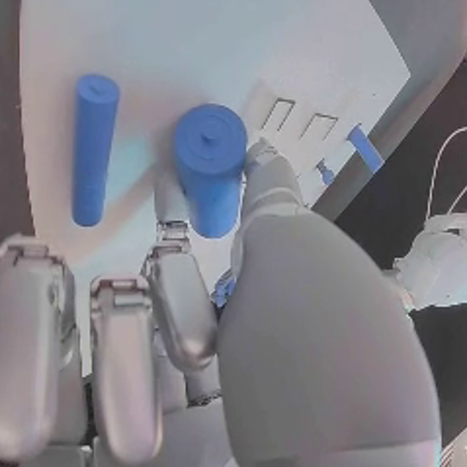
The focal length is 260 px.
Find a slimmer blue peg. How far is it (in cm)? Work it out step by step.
Location: (96, 149)
Edge pixels: (91, 226), (97, 75)
Apparent size = sqrt((97 - 91)**2 + (226 - 75)**2) = 151 px
Physical size ~ 4.9 cm
Depth = focal length * physical size / apparent size = 260 * 4.9 / 151 = 8.4 cm
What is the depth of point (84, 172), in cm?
8.4
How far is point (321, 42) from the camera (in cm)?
13.0
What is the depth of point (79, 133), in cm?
7.5
